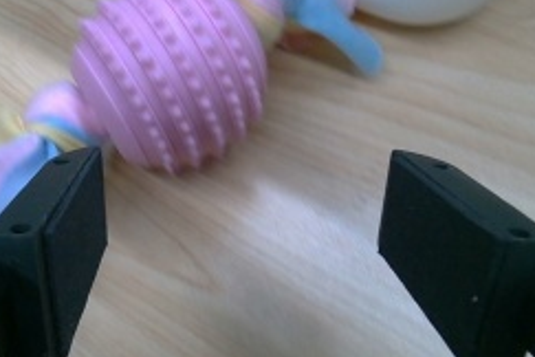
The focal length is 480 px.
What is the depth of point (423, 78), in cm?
17.2
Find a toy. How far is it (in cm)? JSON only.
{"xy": [175, 45], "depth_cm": 12.0}
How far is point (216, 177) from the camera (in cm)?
15.9
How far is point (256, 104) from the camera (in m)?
0.135
